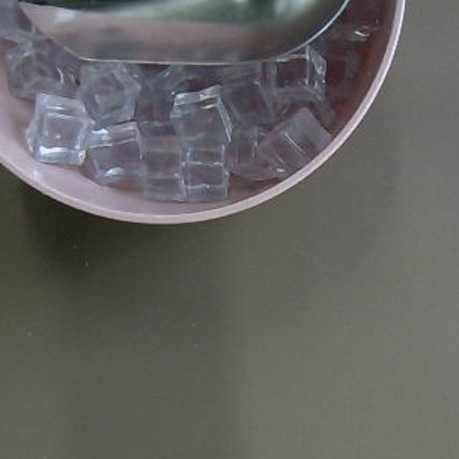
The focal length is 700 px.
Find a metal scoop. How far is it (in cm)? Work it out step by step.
Pixel: (142, 8)
Opposite edges: (24, 9), (340, 9)
Span in pixels = 340 - 24 = 316 px
Physical span: about 13.7 cm
Depth = focal length * physical span / span in pixels = 700 * 13.7 / 316 = 30.3 cm
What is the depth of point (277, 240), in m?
0.384
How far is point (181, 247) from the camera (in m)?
0.384
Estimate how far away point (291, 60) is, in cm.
31.4
